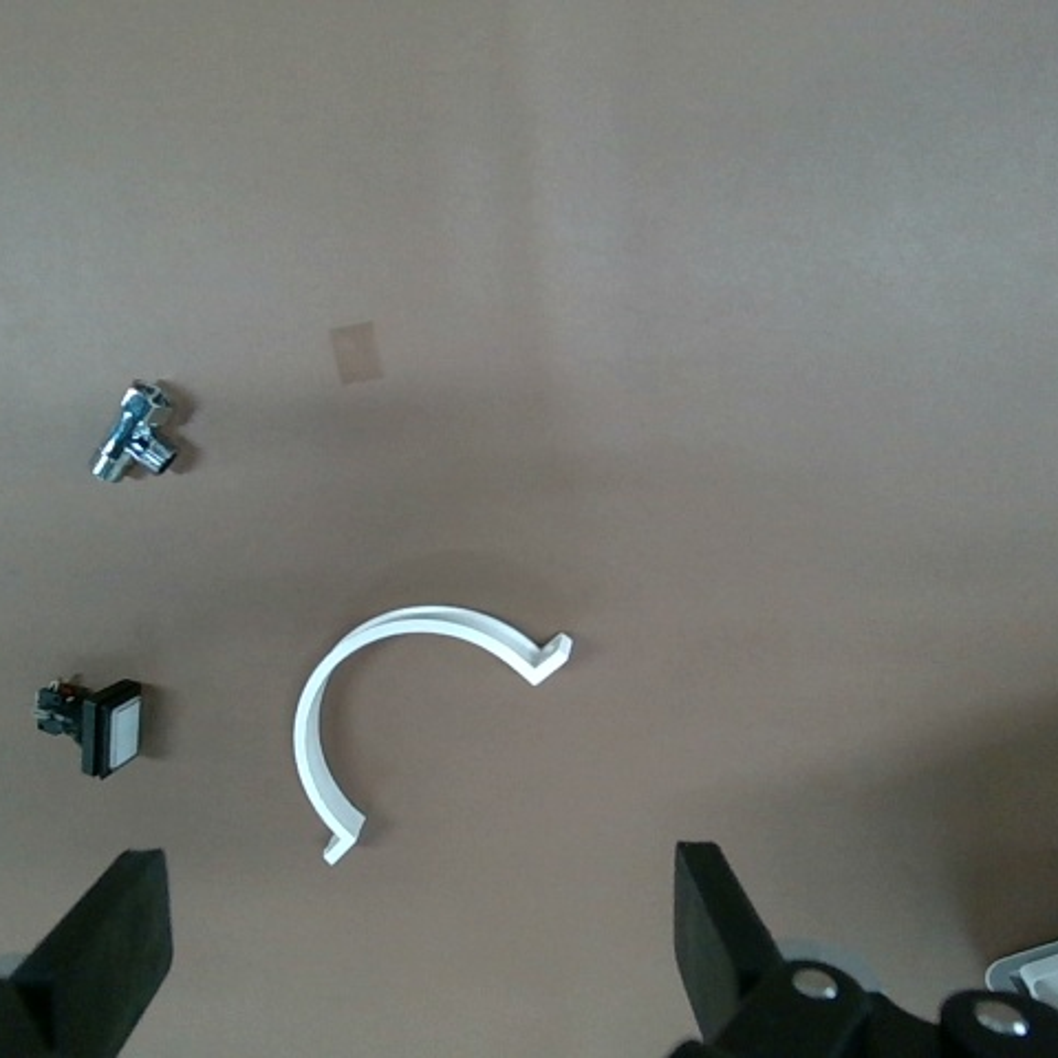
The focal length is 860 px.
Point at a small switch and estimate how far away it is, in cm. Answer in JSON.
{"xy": [100, 728], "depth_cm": 49.0}
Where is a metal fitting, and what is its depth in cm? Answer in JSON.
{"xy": [133, 430], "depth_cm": 46.1}
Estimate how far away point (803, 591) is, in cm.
45.1
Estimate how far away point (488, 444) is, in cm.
45.2
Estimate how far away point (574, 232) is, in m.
0.420
